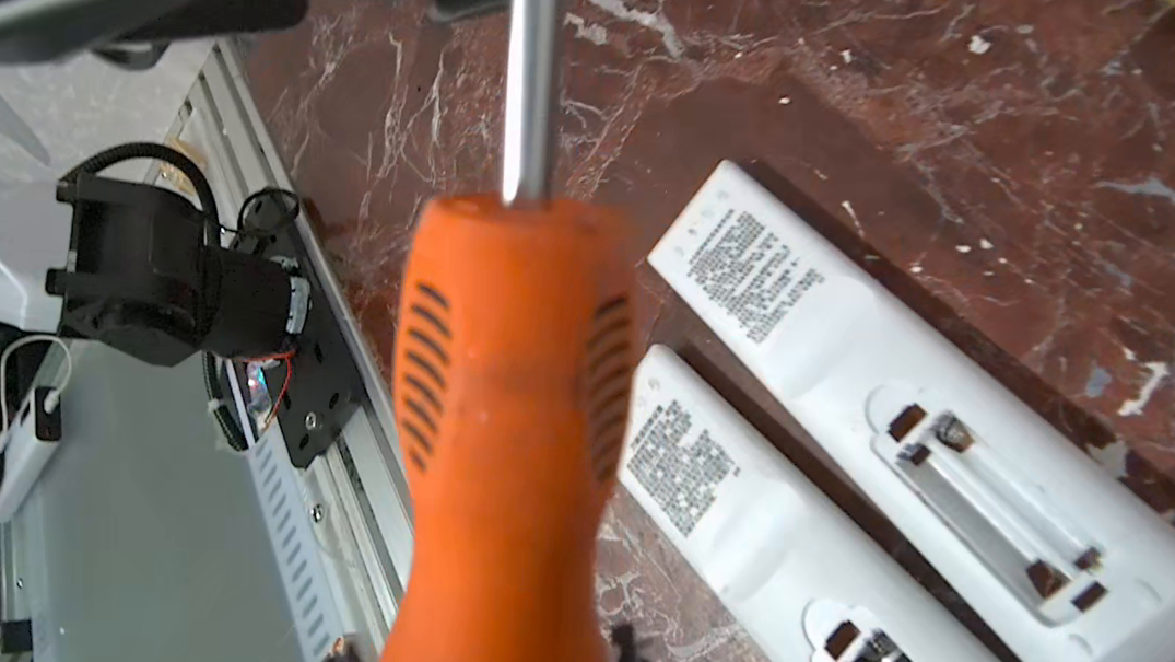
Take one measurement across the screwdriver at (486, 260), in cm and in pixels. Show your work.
True size ≈ 1.9 cm
Edge pixels: (409, 259), (628, 264)
Apparent size = √((628 − 409)² + (264 − 259)²) = 219 px
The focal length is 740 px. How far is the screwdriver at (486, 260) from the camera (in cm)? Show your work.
Distance from the camera = focal length × true size ÷ apparent size = 740 × 1.9 ÷ 219 = 6.4 cm
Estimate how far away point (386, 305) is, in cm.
44.1
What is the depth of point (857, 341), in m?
0.237
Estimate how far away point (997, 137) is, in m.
0.239
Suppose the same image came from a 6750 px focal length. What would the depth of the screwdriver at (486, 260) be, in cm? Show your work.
Distance from the camera = focal length × true size ÷ apparent size = 6750 × 1.9 ÷ 219 = 58.6 cm
